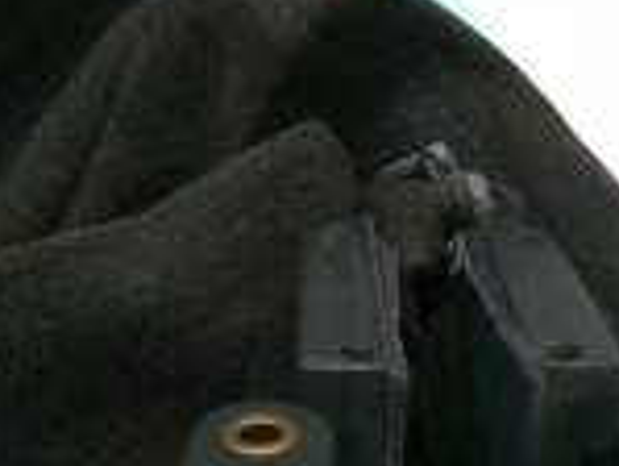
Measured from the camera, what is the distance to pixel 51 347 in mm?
108

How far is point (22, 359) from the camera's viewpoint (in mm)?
109

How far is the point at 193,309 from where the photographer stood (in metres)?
0.111

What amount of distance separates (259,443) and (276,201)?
0.047 metres

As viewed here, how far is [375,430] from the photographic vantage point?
80 mm

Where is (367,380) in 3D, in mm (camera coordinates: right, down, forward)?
(5, 13, 79)

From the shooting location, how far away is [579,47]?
237mm

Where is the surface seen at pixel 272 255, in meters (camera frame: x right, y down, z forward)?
(-0.005, 0.003, 0.113)

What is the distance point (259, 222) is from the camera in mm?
114

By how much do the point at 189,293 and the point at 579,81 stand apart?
153 mm

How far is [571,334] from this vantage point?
8.1 cm

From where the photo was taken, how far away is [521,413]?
8.0 centimetres

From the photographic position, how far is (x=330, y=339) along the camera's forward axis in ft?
0.272

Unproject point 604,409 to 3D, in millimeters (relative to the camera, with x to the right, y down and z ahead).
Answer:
(26, 15, 78)
